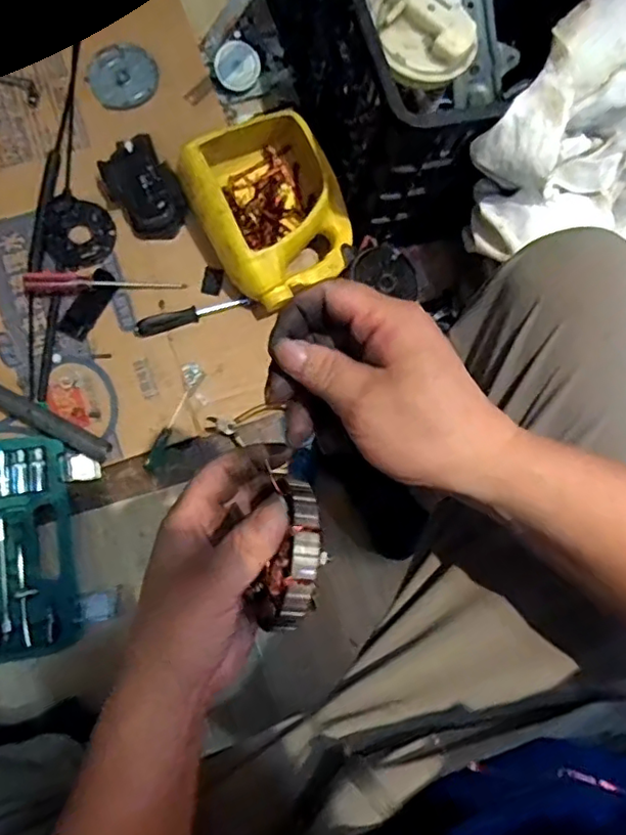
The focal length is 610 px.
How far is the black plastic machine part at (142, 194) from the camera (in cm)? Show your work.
Opposite edges: (115, 144), (177, 234)
Actual size ≈ 14.5 cm
Apparent size = √((177 − 115)² + (234 − 144)²) = 109 px
Distance = focal length × actual size ÷ apparent size = 610 × 14.5 ÷ 109 = 81.1 cm
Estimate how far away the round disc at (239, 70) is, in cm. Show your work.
Opposite edges: (236, 39), (236, 94)
Actual size ≈ 8.0 cm
Apparent size = 94 − 39 = 55 px
Distance = focal length × actual size ÷ apparent size = 610 × 8.0 ÷ 55 = 88.7 cm
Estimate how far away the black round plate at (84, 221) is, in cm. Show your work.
Opposite edges: (69, 192), (69, 270)
Actual size ≈ 10.5 cm
Apparent size = 270 − 192 = 78 px
Distance = focal length × actual size ÷ apparent size = 610 × 10.5 ÷ 78 = 82.1 cm
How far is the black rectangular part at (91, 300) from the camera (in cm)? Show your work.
Opposite edges: (109, 272), (67, 336)
Actual size ≈ 10.1 cm
Apparent size = √((109 − 67)² + (336 − 272)²) = 77 px
Distance = focal length × actual size ÷ apparent size = 610 × 10.1 ÷ 77 = 80.0 cm
